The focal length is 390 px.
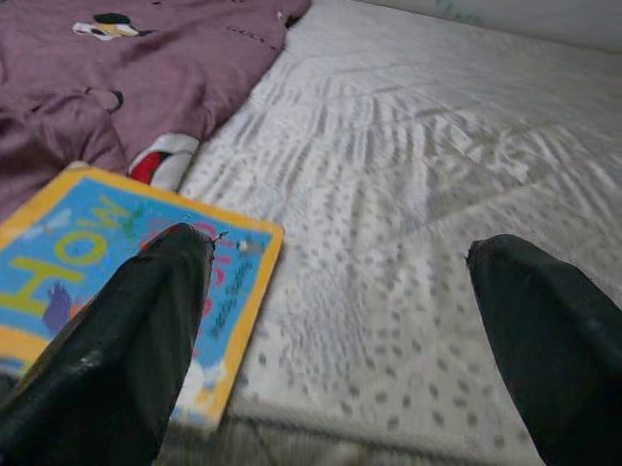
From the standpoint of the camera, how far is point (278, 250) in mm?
318

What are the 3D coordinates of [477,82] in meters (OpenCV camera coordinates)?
(0.336, -0.298, 0.799)

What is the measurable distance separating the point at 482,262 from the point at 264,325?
0.662 feet

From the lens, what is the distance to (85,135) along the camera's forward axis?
343 mm

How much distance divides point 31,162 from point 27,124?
3.1cm

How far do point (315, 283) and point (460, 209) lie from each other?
0.205 metres

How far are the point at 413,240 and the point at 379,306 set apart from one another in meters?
0.095

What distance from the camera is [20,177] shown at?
30.2 centimetres

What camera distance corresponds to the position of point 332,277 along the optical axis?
321 mm

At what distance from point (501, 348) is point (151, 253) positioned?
7.7cm

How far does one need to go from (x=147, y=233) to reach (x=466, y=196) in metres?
0.338

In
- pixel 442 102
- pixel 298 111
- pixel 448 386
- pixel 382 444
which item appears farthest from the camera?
pixel 442 102

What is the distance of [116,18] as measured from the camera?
691 millimetres

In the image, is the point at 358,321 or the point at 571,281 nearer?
the point at 571,281

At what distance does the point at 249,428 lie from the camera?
0.228 meters

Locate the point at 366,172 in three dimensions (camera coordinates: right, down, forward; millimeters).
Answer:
(63, -66, 455)

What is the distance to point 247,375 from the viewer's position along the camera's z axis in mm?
246

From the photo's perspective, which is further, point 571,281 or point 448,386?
point 448,386

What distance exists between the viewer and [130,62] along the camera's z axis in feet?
1.711

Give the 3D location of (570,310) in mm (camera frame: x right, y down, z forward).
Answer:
(43, 13, 65)

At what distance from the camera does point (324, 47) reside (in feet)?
2.692

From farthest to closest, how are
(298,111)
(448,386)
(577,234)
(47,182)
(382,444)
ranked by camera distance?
(298,111)
(577,234)
(47,182)
(448,386)
(382,444)

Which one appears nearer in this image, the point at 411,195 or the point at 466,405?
the point at 466,405
